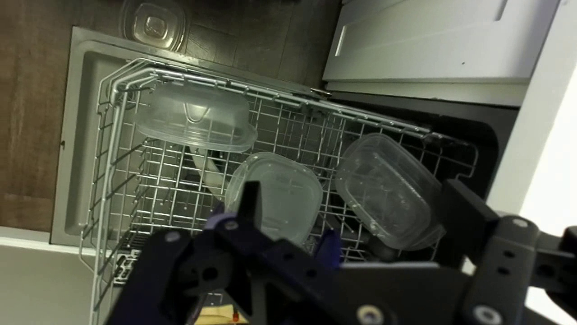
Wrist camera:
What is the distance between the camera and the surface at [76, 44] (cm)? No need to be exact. 83 centimeters.
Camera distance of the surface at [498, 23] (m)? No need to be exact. 0.38 meters.
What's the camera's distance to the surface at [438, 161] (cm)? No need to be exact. 57 centimeters.
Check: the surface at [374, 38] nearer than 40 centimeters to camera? Nope.
